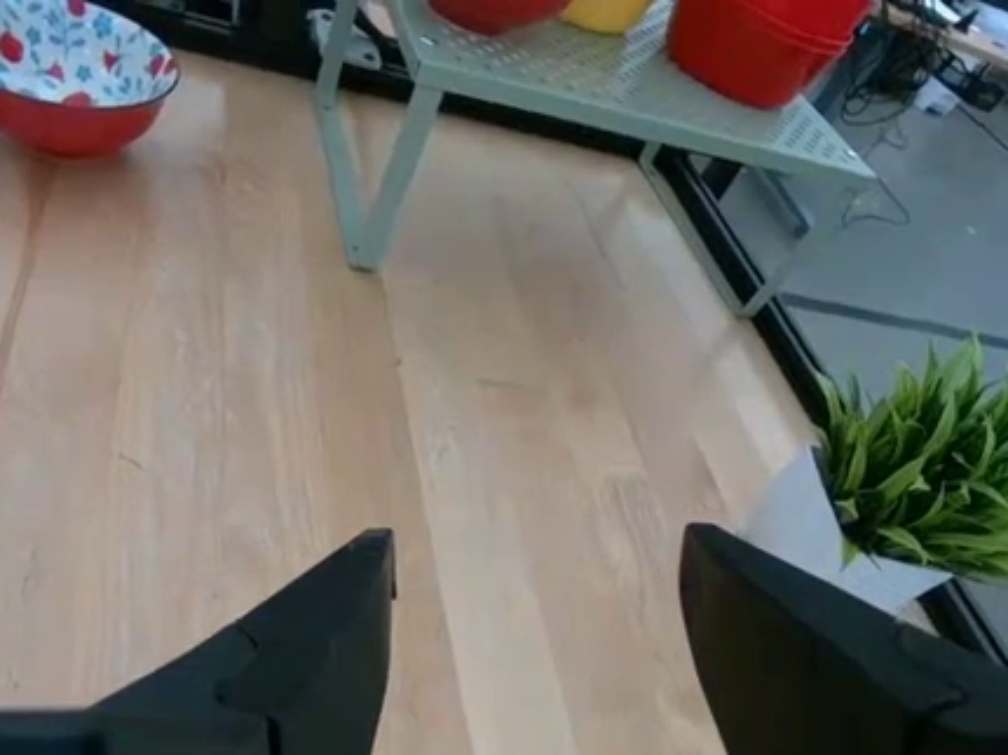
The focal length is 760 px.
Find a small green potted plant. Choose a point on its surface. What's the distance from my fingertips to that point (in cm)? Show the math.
Where the fingertips would meet: pixel (530, 556), depth: about 10.9 cm
Small green potted plant: pixel (910, 505), depth: about 32.4 cm
Forward = object depth - fingertip depth = 32.4 - 10.9 = 21.5 cm
Right of the fingertips: about 18.5 cm
Down from the fingertips: about 1.5 cm
Total distance = sqrt(forward^2 + right^2 + down^2) = sqrt(21.5^2 + 18.5^2 + 1.5^2) = 28.4 cm
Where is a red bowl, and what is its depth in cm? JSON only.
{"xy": [66, 73], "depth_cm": 45.3}
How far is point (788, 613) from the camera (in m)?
0.076
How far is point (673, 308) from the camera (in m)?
0.560
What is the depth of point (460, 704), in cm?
30.5
